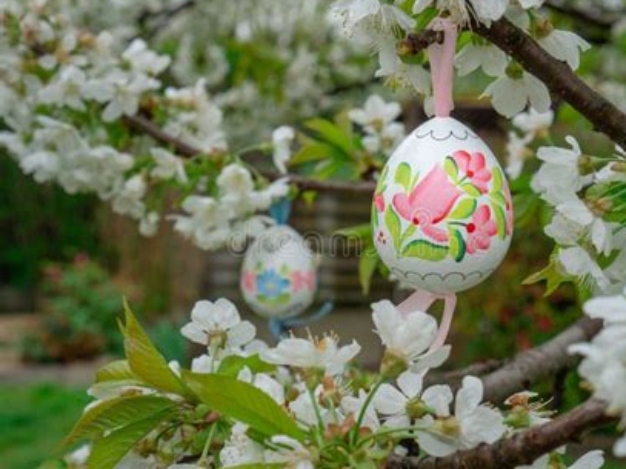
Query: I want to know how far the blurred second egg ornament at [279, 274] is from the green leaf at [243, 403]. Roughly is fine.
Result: about 38 centimeters
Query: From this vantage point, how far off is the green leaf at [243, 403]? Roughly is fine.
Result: about 51 centimeters
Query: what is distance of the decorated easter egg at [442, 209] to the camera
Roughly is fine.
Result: about 57 centimeters
